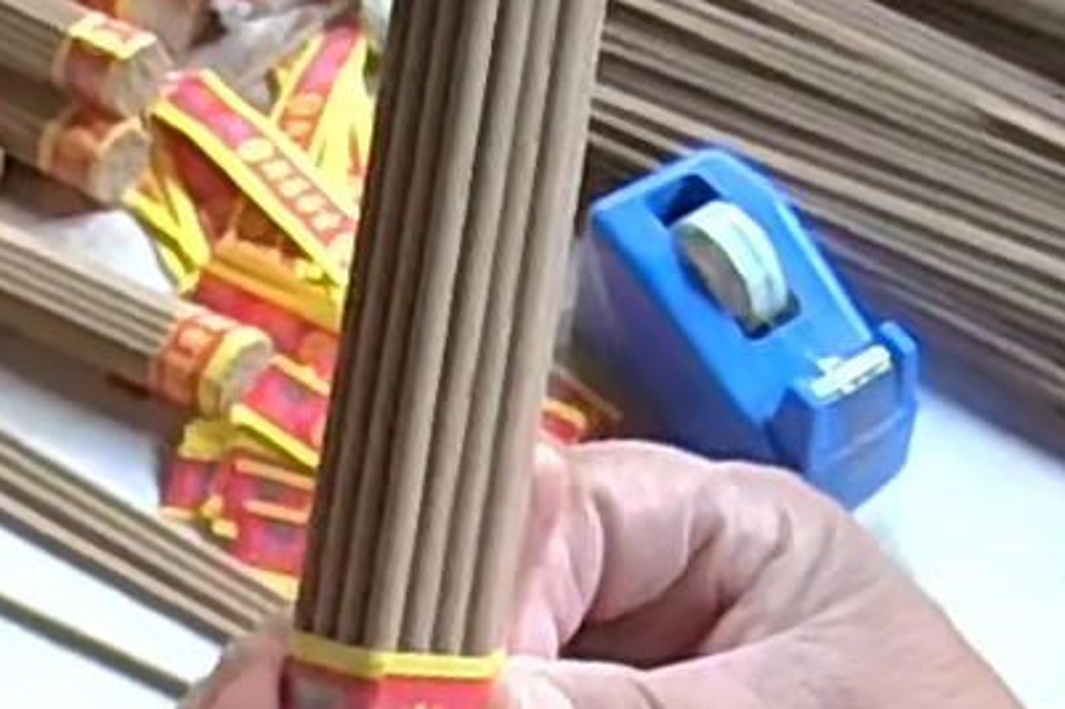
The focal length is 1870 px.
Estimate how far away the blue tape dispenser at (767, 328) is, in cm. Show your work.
Opposite edges: (603, 196), (871, 498)
True span: about 11.3 cm
Span in the image = sqrt((871 - 603)^2 + (498 - 196)^2) = 404 px
Distance from the camera = focal length * true span / span in the image = 1870 * 11.3 / 404 = 52.3 cm
